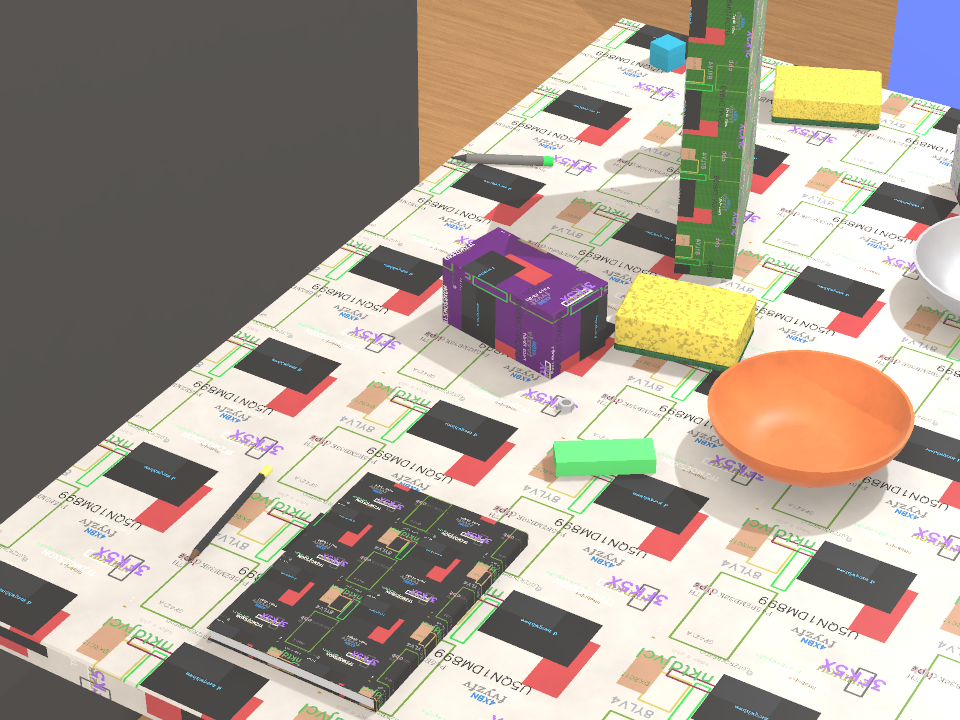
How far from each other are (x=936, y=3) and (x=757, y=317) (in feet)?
4.355

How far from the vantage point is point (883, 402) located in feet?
6.520

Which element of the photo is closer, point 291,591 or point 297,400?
point 291,591

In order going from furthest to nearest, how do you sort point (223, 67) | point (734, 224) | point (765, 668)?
point (223, 67), point (734, 224), point (765, 668)

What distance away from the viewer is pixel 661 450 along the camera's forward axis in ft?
6.494

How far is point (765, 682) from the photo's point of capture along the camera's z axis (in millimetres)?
1743

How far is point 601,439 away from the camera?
6.535ft

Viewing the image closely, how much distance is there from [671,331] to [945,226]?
12.66 inches

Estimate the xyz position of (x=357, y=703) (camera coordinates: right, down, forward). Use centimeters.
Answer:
(-9.2, 25.8, 172.1)

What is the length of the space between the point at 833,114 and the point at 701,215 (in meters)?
0.339

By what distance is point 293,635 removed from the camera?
5.792ft

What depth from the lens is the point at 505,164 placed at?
7.787ft

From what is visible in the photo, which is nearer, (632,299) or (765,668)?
(765,668)

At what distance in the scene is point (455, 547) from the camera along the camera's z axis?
1.852 meters

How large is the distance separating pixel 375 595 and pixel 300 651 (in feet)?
0.279

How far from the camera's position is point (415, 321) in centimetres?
213.9

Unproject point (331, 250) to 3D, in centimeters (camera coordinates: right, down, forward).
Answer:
(-18.3, -13.5, 282.2)
